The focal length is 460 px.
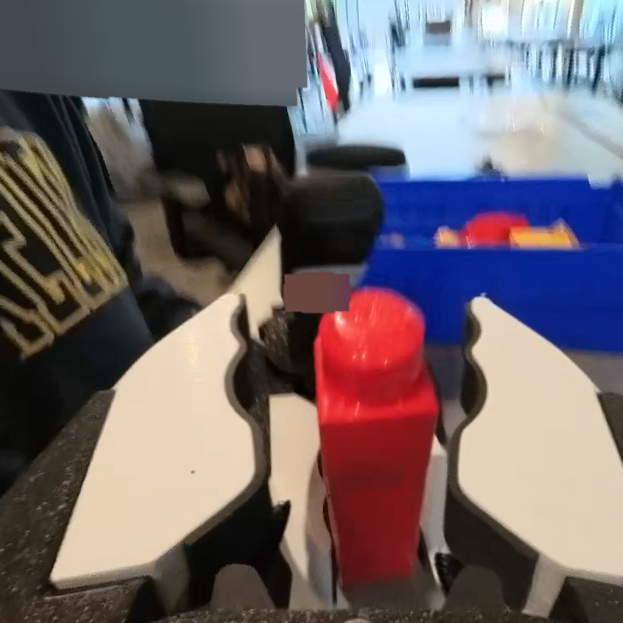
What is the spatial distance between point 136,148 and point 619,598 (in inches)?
132.59

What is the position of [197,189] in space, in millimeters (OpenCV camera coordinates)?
(-261, -284, 1135)

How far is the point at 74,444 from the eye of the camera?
0.081m

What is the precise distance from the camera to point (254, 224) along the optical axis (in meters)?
1.217

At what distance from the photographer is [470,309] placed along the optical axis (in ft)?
0.367

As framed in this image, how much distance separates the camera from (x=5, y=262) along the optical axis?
0.204 m

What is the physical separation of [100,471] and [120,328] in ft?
0.633

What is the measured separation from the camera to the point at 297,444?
208 millimetres

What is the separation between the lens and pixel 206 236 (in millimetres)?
1270

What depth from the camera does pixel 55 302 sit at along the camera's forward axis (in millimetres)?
220

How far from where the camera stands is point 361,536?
0.512 feet

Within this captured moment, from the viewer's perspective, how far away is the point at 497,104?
1.357 meters

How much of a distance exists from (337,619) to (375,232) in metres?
0.169

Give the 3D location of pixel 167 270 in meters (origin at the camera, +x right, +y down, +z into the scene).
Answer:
(-0.588, -0.164, 2.001)

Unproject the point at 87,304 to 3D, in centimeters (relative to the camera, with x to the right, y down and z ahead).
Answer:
(-10.7, -0.2, 23.7)
